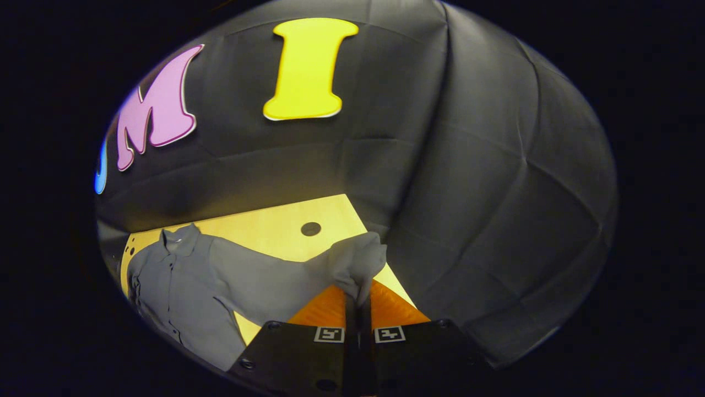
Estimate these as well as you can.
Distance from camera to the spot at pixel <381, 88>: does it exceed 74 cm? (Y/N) N.
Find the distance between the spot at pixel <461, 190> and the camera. 40.9 cm.
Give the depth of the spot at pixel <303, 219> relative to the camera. 47.7 cm.
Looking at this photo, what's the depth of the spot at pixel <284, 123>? 32.7 cm.
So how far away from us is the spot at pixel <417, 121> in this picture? 41.9 cm.
